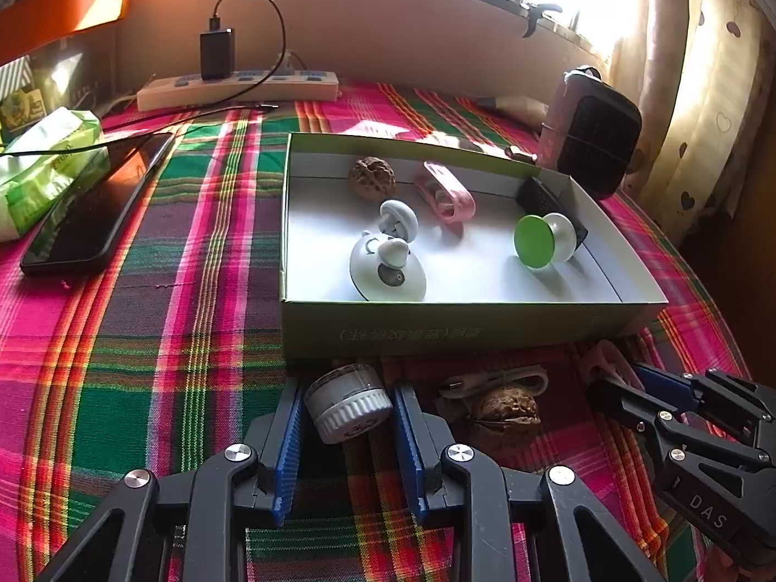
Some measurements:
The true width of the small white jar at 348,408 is 2.5cm.
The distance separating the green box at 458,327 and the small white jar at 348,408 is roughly 5.7cm.
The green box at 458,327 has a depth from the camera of 13.0cm.
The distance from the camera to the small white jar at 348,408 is 10.1cm.
